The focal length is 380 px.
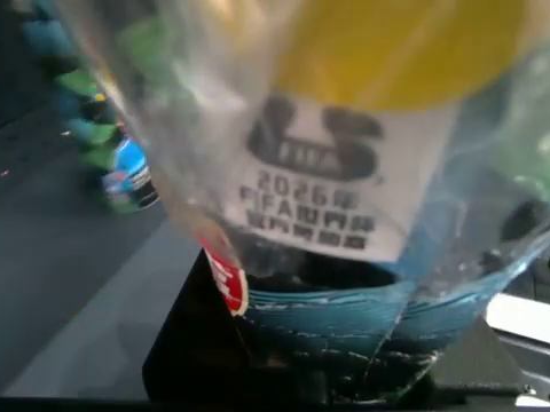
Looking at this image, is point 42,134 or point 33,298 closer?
point 33,298

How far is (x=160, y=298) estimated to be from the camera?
285mm

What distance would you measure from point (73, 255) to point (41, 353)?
0.267ft

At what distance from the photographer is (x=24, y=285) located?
0.282 meters

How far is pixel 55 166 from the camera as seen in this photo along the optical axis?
378 mm

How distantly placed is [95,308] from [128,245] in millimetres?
61

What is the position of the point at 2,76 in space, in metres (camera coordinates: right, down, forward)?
(-0.228, -0.109, 0.315)

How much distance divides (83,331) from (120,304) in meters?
0.030

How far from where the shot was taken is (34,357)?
246 millimetres

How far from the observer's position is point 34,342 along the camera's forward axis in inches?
9.95

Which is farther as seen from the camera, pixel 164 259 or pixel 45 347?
pixel 164 259

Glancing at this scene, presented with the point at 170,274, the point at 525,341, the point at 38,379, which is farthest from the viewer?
the point at 525,341

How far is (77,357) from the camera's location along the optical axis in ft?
0.815

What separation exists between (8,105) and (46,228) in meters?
0.113

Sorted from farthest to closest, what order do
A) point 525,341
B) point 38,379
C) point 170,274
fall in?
point 525,341 → point 170,274 → point 38,379

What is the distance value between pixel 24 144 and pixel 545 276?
0.608 meters

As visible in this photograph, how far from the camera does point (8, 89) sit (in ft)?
1.061

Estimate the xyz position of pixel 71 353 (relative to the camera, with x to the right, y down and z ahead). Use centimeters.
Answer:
(-13.7, 9.9, 25.0)

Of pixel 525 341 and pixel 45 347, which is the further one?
pixel 525 341

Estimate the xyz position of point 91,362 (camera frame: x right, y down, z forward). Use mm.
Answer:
(-122, 104, 247)

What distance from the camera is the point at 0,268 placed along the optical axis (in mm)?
290

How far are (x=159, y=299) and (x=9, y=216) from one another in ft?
0.535

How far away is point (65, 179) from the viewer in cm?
36.7
